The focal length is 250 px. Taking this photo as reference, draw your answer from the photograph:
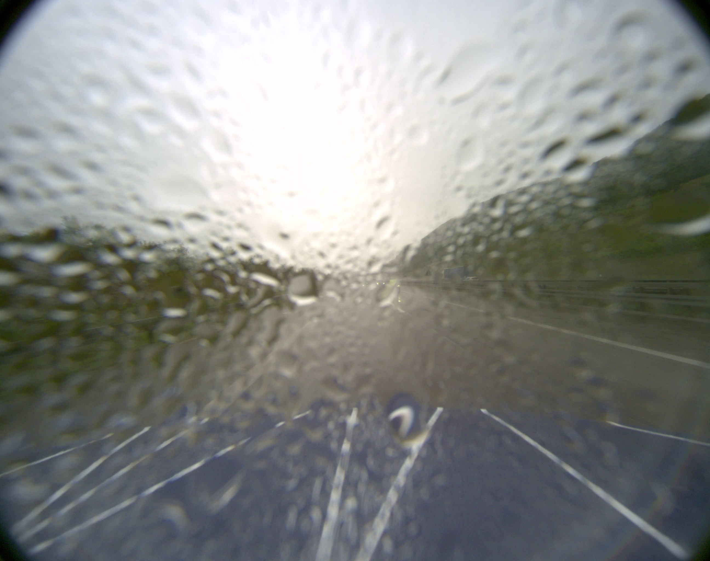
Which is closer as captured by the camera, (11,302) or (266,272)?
(11,302)

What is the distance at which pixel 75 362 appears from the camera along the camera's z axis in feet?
21.3

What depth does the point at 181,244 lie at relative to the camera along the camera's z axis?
18616mm

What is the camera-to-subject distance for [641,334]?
30.7ft

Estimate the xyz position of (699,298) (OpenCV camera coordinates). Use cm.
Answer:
(1113, 49, 809)

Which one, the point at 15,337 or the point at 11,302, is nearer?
the point at 15,337

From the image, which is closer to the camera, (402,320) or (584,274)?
(402,320)

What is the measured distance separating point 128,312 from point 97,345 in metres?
6.80

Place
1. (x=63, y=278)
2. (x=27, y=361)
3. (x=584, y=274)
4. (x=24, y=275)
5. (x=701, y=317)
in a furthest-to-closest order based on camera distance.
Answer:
(x=584, y=274), (x=63, y=278), (x=24, y=275), (x=701, y=317), (x=27, y=361)

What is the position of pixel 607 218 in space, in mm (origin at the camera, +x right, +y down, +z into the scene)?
(57905, -14942, 57465)

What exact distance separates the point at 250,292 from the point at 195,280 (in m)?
4.98

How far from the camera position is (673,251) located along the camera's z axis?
30343 millimetres

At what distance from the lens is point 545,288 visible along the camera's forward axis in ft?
54.7

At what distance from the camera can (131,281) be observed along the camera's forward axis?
42.9 ft

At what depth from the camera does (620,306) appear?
10.3m

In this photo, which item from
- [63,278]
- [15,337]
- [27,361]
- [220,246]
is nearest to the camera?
[27,361]

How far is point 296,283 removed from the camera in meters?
39.9

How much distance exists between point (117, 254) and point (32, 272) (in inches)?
163

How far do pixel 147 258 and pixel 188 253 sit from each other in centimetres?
282

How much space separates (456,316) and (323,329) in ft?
17.6

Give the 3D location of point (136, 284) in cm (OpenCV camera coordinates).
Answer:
(-1152, 5, 1306)

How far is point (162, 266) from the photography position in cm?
1674

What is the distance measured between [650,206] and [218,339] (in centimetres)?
7561
